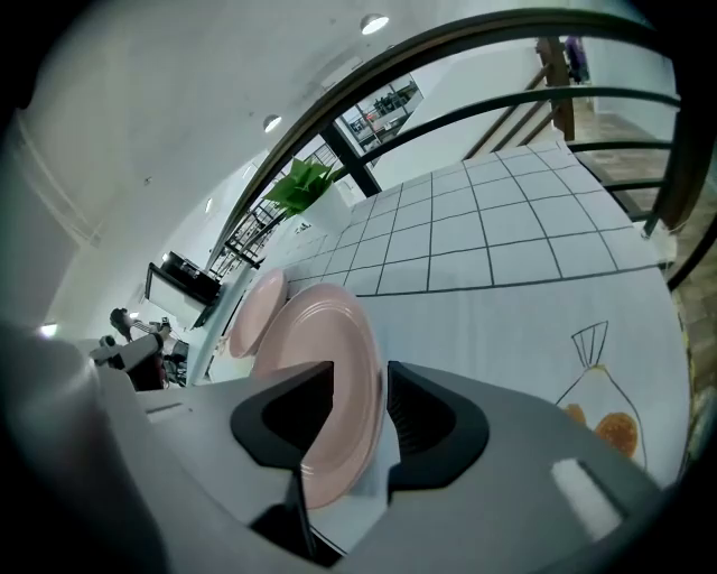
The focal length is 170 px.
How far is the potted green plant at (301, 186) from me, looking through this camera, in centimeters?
30.1 cm
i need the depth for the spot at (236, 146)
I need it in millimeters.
3059 mm
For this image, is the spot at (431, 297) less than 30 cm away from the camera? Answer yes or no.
yes
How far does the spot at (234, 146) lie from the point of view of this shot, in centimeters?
300.5 cm
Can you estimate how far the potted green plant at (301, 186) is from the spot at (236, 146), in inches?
206.1 in
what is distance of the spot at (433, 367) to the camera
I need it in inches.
5.3 in
